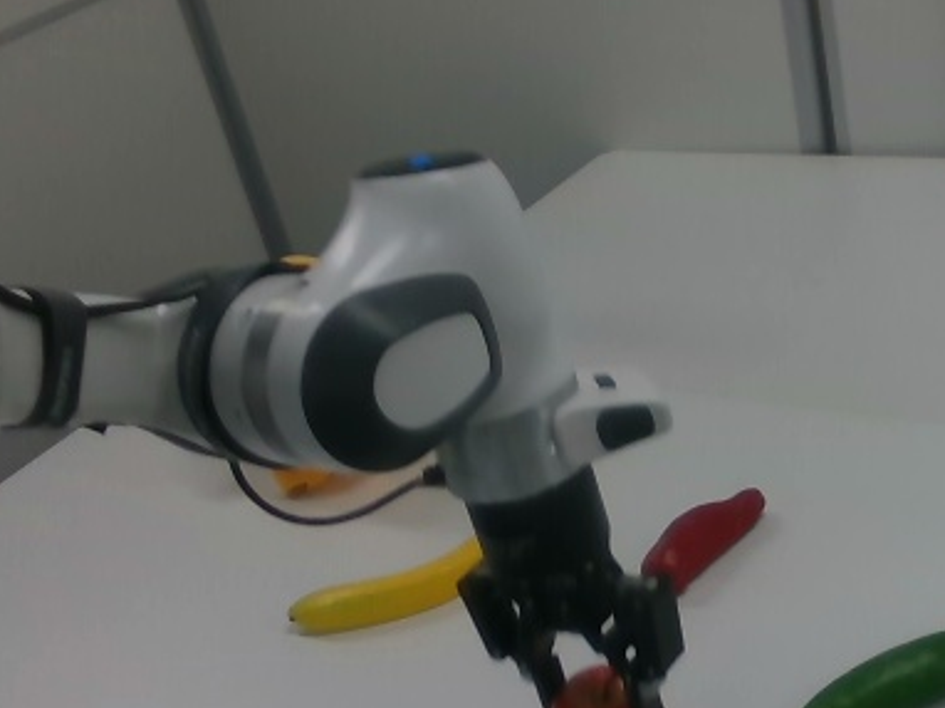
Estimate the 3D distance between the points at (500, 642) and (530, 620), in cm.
4.2
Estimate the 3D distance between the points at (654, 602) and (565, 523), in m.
0.07
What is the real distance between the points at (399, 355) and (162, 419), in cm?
14.4
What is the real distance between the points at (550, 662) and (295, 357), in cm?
30.3
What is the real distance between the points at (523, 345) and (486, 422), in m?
0.04
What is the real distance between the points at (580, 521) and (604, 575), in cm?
3.7
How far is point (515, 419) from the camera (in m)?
0.78
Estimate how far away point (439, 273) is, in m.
0.73
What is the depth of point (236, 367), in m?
0.72
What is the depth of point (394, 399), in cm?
70.1
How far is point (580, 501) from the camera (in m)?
0.83
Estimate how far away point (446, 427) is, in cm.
73.3
